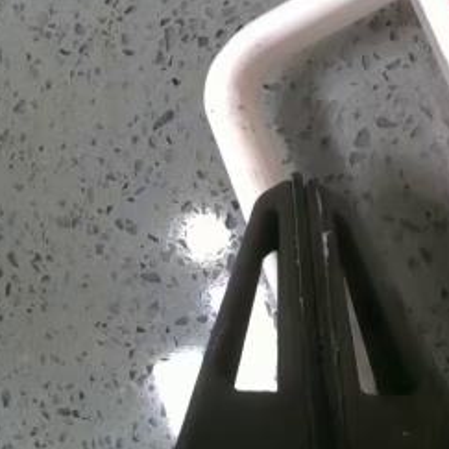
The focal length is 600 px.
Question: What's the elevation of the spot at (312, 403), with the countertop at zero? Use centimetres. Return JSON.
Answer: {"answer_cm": 8.4}

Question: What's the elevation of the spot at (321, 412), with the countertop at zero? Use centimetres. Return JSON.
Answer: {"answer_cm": 8.4}

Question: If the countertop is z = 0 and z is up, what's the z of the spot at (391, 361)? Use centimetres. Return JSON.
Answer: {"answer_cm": 7.2}

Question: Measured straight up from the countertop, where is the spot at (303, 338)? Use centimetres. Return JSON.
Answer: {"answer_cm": 7.5}

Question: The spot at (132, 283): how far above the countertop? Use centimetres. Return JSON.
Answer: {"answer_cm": 0.0}

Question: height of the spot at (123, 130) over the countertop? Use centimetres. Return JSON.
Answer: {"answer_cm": 0.0}

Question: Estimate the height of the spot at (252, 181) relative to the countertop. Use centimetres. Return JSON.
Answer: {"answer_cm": 1.6}

